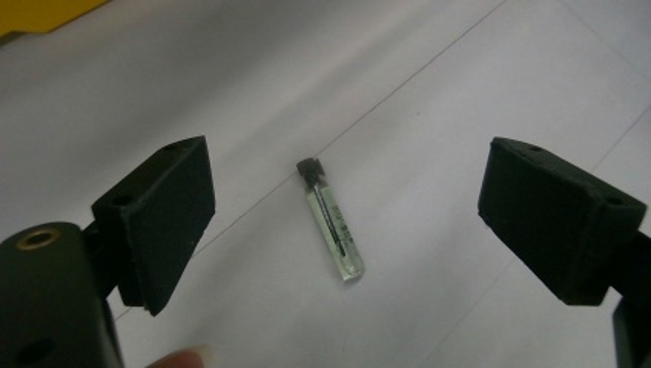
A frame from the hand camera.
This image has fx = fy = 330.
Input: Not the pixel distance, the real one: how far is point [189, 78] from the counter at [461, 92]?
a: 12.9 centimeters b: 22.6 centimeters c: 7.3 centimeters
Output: a
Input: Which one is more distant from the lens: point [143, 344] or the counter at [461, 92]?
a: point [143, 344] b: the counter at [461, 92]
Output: b
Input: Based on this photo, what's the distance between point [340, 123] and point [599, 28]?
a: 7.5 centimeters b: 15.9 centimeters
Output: b
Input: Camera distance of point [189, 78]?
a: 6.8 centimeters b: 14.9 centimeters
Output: b
